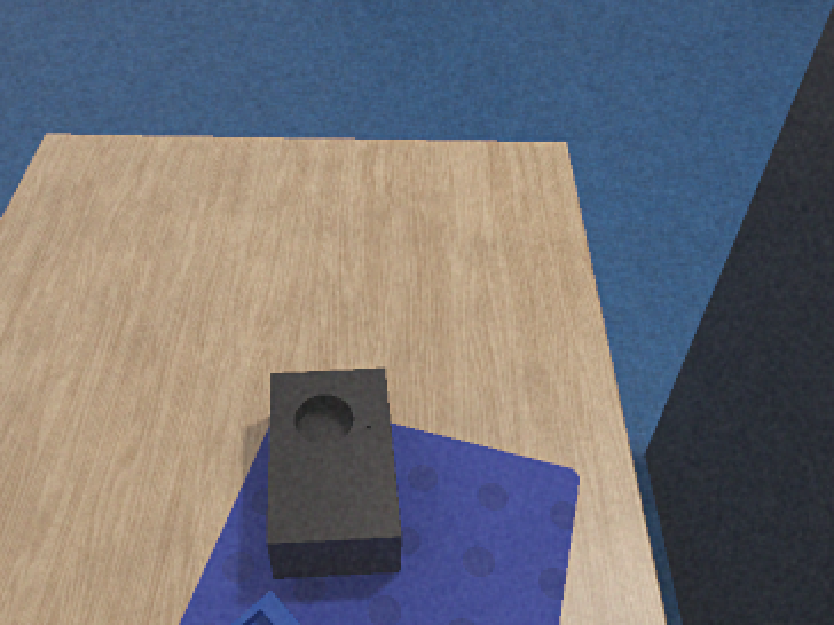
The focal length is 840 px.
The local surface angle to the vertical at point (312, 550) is 2°.
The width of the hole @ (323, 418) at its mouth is 4.6 centimeters.
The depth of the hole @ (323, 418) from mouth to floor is 1.8 centimeters.
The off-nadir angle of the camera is 42°.
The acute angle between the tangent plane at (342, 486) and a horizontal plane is 0°.
